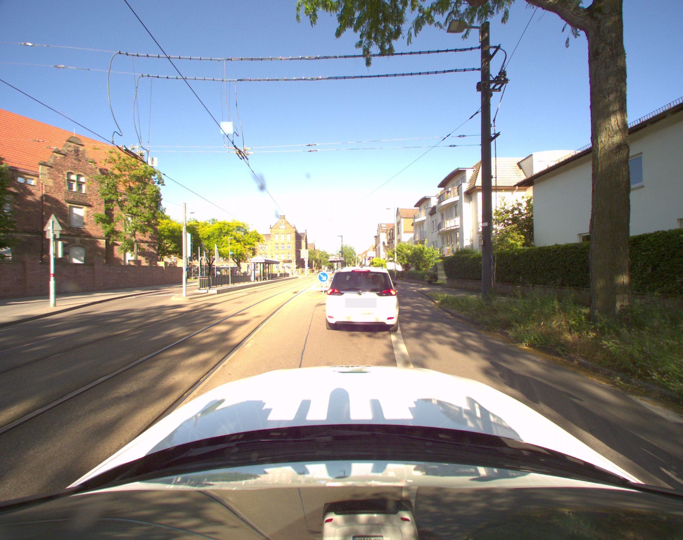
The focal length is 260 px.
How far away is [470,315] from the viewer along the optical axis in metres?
7.87

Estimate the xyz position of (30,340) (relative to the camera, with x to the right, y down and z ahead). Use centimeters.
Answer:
(-757, 171, 613)

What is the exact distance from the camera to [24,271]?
1512cm

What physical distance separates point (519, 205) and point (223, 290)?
22.8 m

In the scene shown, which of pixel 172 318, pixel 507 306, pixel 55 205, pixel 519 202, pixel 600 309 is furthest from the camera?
pixel 55 205

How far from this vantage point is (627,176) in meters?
4.44

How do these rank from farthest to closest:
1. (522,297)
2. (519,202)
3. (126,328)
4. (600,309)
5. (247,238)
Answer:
(247,238) > (519,202) > (126,328) > (522,297) > (600,309)

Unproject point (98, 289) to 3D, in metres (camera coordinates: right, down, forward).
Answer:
(-19.73, 1.67, 20.35)

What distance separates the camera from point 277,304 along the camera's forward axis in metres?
11.7

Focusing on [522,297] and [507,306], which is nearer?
[507,306]

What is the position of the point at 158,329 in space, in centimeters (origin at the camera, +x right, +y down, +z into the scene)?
(-524, 168, 712)

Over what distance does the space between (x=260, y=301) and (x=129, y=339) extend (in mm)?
7166

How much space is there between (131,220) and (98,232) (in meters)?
4.45

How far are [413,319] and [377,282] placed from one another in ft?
8.70

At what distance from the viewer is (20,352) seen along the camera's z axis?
17.1ft

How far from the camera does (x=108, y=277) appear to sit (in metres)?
21.5

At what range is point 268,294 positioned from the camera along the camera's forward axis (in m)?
16.6

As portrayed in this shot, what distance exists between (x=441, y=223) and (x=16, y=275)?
3265 centimetres

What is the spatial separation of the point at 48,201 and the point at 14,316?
3076 centimetres

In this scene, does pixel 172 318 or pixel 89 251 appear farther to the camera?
pixel 89 251

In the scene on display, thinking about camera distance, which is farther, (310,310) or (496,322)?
(310,310)

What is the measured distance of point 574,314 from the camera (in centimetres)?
486

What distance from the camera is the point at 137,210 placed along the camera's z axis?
98.8 feet
